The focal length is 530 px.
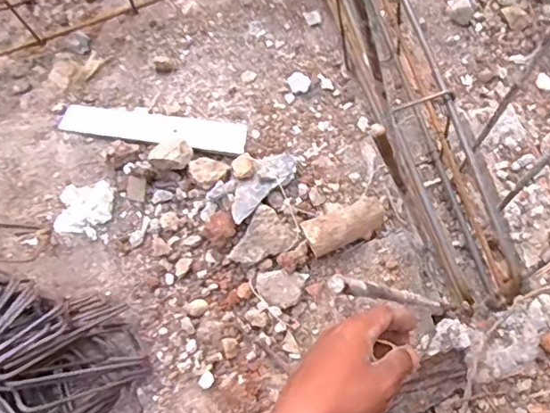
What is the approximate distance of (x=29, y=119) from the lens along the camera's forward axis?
0.811 m

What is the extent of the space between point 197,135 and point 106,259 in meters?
0.205

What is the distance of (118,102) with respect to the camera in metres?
0.817

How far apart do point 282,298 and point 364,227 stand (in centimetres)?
14.4

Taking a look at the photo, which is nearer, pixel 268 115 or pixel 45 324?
pixel 45 324

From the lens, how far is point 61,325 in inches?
24.12

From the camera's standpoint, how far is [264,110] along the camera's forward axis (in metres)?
0.802

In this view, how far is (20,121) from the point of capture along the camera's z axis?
0.809m

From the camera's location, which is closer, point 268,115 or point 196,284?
point 196,284

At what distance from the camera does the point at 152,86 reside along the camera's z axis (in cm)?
83.3

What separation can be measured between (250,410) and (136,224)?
0.933 ft

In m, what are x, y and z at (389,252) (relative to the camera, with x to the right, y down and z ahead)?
(0.155, 0.063, 0.705)

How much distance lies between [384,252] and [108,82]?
0.491 metres

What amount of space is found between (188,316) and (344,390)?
1.160ft

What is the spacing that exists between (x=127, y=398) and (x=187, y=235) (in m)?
0.211

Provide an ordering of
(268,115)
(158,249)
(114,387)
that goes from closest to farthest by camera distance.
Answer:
(114,387)
(158,249)
(268,115)

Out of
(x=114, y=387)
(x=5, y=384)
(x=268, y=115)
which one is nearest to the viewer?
(x=5, y=384)

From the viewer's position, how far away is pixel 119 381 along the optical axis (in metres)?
0.658

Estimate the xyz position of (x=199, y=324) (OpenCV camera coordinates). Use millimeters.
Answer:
(-96, 152, 697)

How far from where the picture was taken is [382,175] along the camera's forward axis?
779 millimetres

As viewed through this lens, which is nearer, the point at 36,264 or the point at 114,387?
the point at 114,387

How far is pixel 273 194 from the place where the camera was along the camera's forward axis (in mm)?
725

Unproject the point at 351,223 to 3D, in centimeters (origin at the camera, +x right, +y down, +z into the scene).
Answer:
(10.1, 2.2, 69.0)
